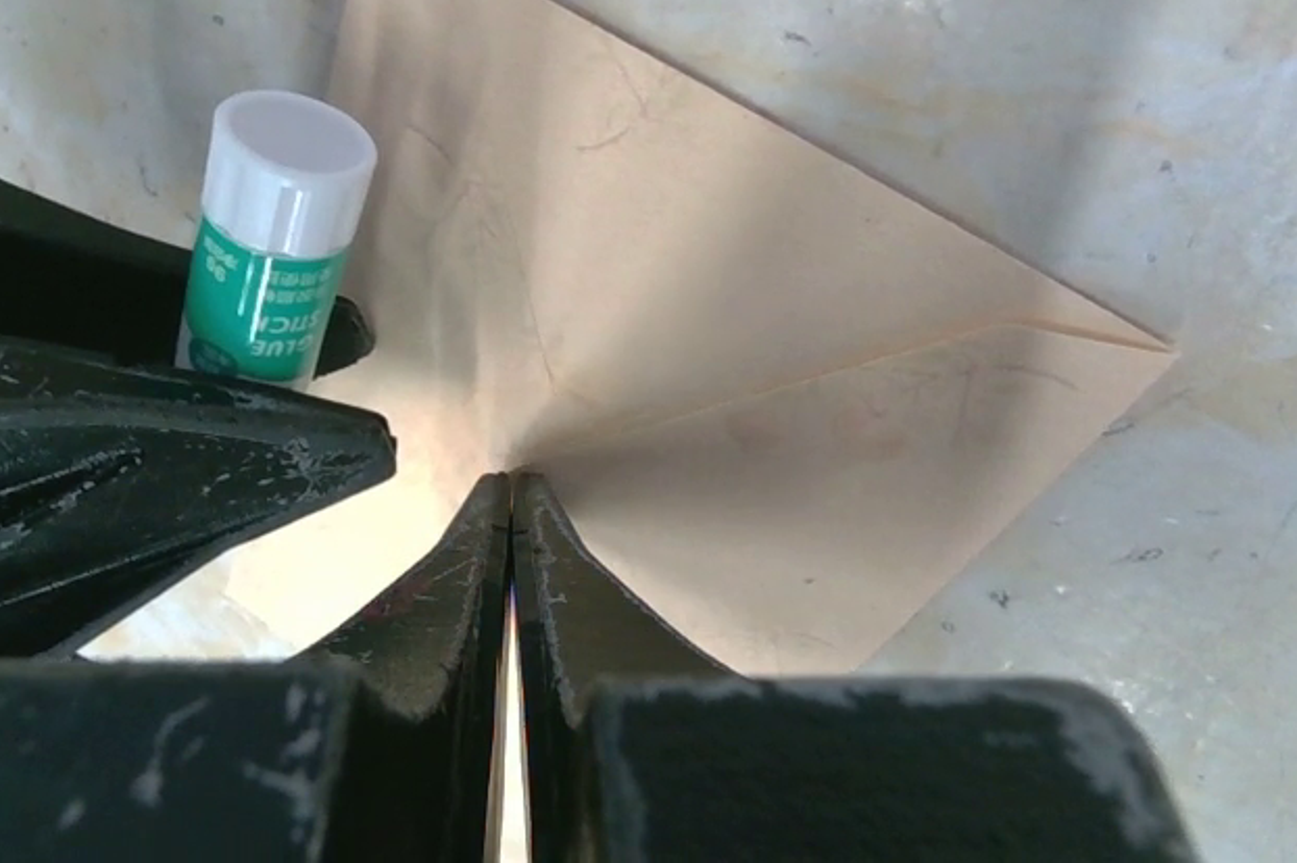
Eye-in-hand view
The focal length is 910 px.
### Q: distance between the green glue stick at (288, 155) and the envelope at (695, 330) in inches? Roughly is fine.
2

